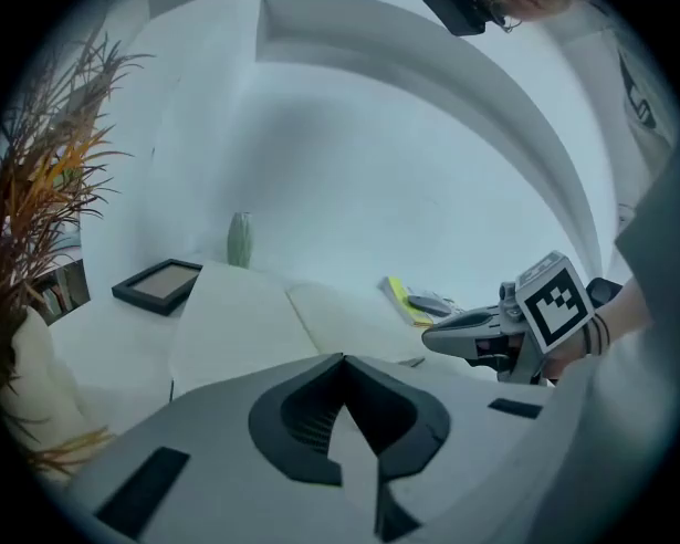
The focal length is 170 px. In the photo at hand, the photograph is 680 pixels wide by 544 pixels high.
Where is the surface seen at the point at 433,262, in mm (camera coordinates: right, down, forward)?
(285, -28, 464)

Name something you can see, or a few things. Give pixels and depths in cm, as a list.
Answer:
- small green vase (242,240): 31.7 cm

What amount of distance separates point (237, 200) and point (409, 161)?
45.1 cm

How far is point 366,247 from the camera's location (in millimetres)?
432

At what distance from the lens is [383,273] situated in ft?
1.513

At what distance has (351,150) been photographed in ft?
1.149

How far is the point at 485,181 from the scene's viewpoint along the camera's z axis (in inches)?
15.35

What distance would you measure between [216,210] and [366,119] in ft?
1.462

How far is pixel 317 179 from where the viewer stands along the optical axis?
1.206 ft

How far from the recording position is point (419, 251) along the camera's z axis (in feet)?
1.473

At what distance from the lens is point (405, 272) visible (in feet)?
1.530

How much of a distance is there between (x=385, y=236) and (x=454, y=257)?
252mm

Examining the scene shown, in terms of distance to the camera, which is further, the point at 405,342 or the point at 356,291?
the point at 356,291

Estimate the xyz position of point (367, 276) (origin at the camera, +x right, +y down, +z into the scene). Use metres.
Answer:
(0.077, 0.014, 0.459)

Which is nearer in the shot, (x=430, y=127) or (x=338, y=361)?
(x=338, y=361)

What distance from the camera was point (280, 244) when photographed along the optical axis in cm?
40.9

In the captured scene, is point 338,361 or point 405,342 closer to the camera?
point 338,361

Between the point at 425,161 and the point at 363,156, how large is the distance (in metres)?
0.172
